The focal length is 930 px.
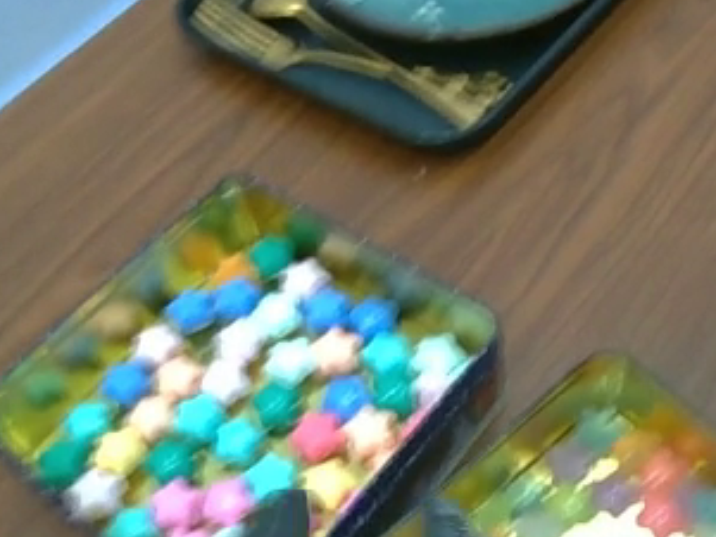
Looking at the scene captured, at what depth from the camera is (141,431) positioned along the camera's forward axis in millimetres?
422

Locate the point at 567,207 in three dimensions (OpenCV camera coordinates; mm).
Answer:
(109, -31, 483)

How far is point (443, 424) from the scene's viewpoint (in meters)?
0.371

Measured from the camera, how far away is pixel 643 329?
0.429 m

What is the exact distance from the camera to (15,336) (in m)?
0.494

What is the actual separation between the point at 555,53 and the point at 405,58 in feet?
0.307

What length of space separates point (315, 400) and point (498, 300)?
103 mm

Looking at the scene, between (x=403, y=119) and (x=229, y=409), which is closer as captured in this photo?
(x=229, y=409)

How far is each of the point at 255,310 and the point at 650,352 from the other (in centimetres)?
18.9

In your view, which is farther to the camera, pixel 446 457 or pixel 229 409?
pixel 229 409

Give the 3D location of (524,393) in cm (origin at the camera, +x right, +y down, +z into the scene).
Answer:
(7.7, 5.8, 42.0)

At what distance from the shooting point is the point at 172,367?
0.442 metres

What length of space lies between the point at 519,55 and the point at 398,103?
0.077 metres

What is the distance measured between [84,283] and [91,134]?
4.64 inches

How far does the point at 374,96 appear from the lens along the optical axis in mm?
554

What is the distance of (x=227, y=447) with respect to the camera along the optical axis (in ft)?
1.343

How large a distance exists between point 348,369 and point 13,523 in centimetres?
17.0

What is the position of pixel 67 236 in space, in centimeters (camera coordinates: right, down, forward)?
(-16.2, -1.7, 53.3)

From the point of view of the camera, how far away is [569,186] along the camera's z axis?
0.492 metres

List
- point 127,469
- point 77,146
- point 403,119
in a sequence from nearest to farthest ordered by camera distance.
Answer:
point 127,469 < point 403,119 < point 77,146

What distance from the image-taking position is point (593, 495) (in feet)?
1.223

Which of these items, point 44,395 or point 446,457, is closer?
point 446,457

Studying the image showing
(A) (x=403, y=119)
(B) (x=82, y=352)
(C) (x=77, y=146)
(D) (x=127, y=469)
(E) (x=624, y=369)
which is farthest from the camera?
(C) (x=77, y=146)
